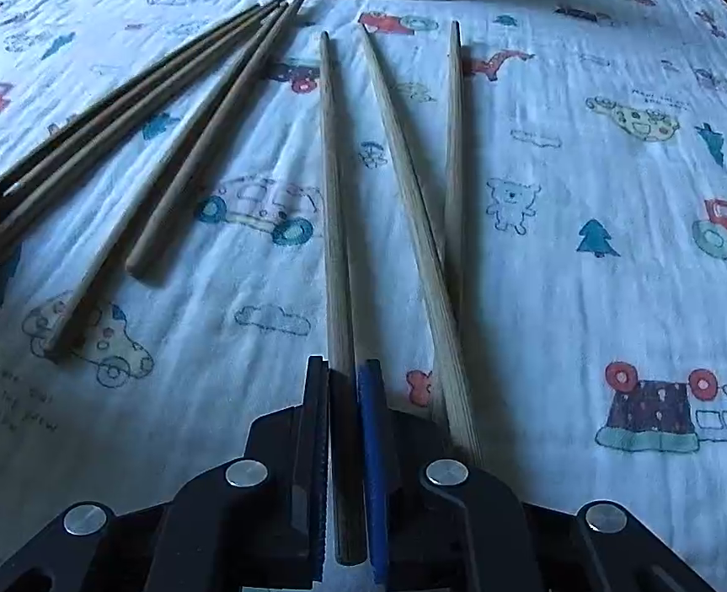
Note to self: check how much farther the surface at (x=308, y=27) is from the camera than the surface at (x=237, y=82). Reply in plain English. Answer: It's 4.6 cm deeper.
whats closer to the camera the pale chopstick located at (x=334, y=191) or the surface at (x=660, y=498)
Reply in plain English. Answer: I'd say the surface at (x=660, y=498).
what's the real distance the surface at (x=308, y=27) to the pale chopstick located at (x=334, y=191)
Reply in plain English. Answer: ~14.1 cm
Which is closest to the camera between the surface at (x=550, y=385) and the surface at (x=168, y=240)? Reply in plain English. Answer: The surface at (x=550, y=385) is closer to the camera.
Tell me the distance from the camera to the surface at (x=102, y=244). Reply in plain English. Answer: I'd say 16.3 cm.
